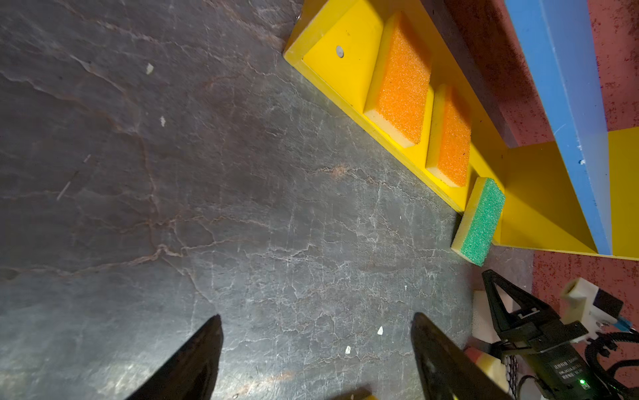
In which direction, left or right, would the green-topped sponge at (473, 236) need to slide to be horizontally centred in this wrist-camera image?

Left

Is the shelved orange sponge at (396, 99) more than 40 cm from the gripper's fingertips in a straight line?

No

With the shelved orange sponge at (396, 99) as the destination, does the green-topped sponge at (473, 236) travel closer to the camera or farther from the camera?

Closer

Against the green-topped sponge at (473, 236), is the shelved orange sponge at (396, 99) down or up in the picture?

Up

